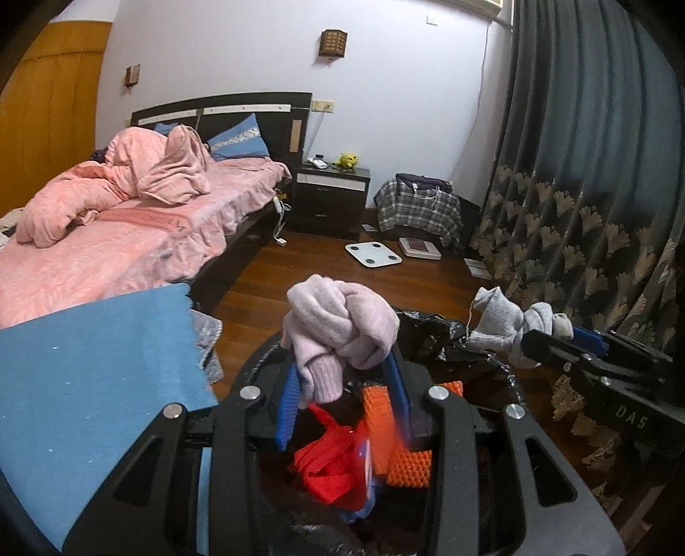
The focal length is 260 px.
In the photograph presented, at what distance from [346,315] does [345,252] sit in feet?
5.24

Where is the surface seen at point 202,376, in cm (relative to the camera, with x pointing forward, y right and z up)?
(27.0, -17.1, -11.5)

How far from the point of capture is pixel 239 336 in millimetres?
966

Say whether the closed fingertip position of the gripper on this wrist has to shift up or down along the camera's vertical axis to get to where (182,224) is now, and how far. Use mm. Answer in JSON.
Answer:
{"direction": "up", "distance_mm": 229}

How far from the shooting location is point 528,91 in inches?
40.87

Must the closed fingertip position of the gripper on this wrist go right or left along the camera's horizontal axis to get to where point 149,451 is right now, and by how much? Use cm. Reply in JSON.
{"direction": "left", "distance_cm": 5.2}

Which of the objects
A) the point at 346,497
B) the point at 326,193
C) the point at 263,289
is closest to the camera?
the point at 346,497

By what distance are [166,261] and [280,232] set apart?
1.14 metres

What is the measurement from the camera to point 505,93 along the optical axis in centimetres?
143.7

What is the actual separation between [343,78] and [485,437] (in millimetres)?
2177

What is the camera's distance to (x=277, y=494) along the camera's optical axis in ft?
0.53

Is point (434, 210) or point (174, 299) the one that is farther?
point (434, 210)

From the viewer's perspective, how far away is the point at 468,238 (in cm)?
188.1

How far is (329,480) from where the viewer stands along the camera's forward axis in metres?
0.23

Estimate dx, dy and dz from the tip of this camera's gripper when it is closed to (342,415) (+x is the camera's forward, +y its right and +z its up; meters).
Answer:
(0.213, -0.003, -0.159)

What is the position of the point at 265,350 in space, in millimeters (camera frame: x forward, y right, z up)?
(290, -92, -80)

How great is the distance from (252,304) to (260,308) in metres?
0.05

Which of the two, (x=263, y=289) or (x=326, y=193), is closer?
(x=263, y=289)

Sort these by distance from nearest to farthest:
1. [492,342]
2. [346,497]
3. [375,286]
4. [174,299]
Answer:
[492,342] < [346,497] < [174,299] < [375,286]

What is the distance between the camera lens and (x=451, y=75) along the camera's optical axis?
1452 millimetres

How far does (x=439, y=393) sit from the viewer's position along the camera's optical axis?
71mm

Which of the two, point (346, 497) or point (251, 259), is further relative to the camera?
point (251, 259)

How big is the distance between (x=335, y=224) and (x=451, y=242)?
2.907 ft

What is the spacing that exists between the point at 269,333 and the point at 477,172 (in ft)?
6.36

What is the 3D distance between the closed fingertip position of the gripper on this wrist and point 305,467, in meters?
0.21

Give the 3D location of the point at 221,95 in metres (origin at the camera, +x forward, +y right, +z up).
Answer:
(1.601, -1.025, 1.549)

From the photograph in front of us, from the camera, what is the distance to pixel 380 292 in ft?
4.50
